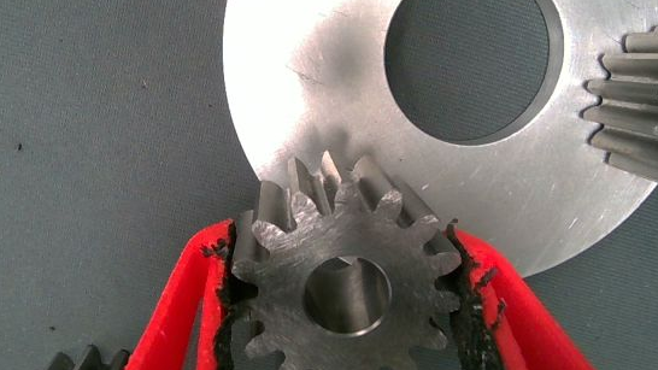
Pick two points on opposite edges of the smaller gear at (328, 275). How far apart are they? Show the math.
Actual span ~ 3.5 cm
Opposite edges: (235, 273), (436, 279)
Span in the image = sqrt((436 - 235)**2 + (279 - 273)**2) = 201 px
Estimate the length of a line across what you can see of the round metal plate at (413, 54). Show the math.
Actual span ~ 10.5 cm
Opposite edges: (224, 54), (603, 54)
Span in the image = 603 - 224 = 379 px
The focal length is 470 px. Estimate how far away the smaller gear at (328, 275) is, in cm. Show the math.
Distance = focal length * actual span / span in the image = 470 * 3.5 / 201 = 8.2 cm
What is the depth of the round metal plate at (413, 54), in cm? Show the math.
Distance = focal length * actual span / span in the image = 470 * 10.5 / 379 = 13.0 cm
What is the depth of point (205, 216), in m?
0.14
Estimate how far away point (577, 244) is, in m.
0.14
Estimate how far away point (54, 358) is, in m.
0.14
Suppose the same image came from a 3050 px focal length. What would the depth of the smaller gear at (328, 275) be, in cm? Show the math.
Distance = focal length * actual span / span in the image = 3050 * 3.5 / 201 = 53.1 cm
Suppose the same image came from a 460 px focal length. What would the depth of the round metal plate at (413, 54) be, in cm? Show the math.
Distance = focal length * actual span / span in the image = 460 * 10.5 / 379 = 12.7 cm
